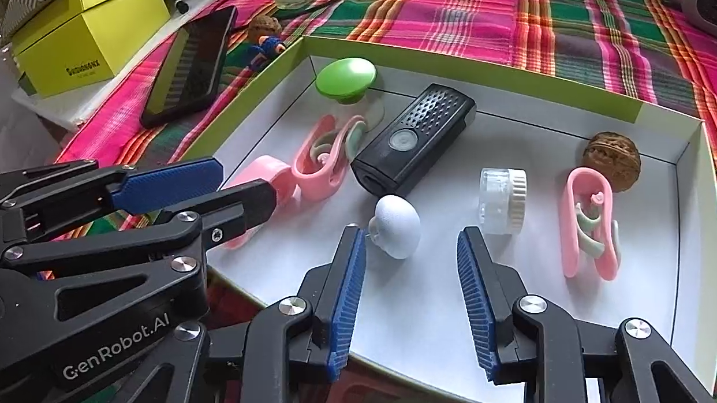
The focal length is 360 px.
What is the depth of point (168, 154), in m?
0.212
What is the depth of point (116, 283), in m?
0.058
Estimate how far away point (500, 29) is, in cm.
25.6
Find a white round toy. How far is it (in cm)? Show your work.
Pixel: (396, 224)
Edge pixels: (386, 252), (406, 201)
Span in pixels = sqrt((406 - 386)^2 + (252 - 201)^2) = 55 px
Actual span ≈ 2.2 cm
Depth = focal length * actual span / span in pixels = 360 * 2.2 / 55 = 14.4 cm
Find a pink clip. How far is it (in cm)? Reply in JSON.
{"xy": [585, 211], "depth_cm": 13.7}
